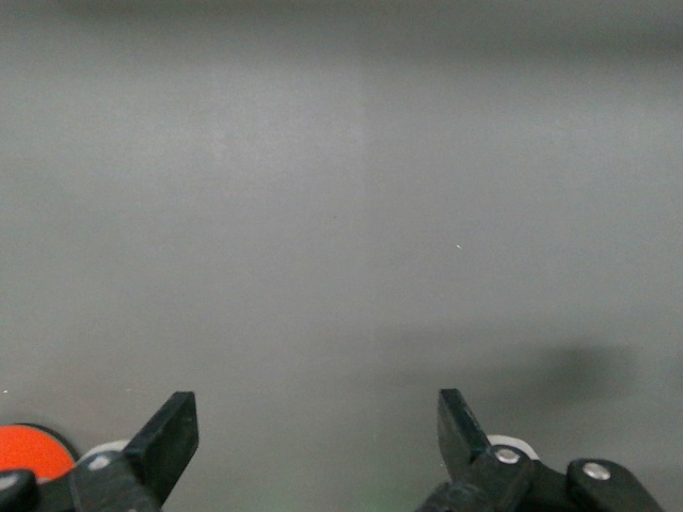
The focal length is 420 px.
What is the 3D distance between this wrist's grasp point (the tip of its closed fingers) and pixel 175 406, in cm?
5.6

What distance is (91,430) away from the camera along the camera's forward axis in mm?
636

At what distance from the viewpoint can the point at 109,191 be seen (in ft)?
1.953

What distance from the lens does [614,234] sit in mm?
620

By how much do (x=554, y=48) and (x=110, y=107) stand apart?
638 mm

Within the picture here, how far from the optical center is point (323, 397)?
25.12 inches

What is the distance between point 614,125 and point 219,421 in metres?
0.743

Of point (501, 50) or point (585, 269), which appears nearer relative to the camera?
point (501, 50)

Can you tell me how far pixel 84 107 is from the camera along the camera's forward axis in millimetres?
581

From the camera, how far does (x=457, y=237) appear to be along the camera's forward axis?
2.018 feet

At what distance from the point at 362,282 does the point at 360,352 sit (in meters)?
0.109

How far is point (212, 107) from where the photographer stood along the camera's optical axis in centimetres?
58.5

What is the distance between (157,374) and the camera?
628 millimetres

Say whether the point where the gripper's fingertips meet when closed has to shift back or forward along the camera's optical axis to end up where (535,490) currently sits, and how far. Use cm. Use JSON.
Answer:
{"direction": "back", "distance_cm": 6.3}

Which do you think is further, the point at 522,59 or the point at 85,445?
the point at 85,445

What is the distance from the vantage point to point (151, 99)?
22.90 inches

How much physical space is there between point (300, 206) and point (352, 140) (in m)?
0.121

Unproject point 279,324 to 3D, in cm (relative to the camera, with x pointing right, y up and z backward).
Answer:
(-9.9, -9.7, -62.4)

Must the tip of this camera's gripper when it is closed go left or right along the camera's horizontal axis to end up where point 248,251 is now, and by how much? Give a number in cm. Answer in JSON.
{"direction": "left", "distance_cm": 13.2}

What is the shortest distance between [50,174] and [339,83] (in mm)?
436

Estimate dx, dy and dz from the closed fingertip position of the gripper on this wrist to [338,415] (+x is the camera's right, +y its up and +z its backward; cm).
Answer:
(0.1, -17.9, -47.8)

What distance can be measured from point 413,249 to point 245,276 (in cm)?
25.2

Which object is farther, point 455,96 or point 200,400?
point 200,400

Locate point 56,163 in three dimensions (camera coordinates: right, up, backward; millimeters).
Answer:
(-415, 139, -589)

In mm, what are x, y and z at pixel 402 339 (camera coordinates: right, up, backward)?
(88, -121, -630)
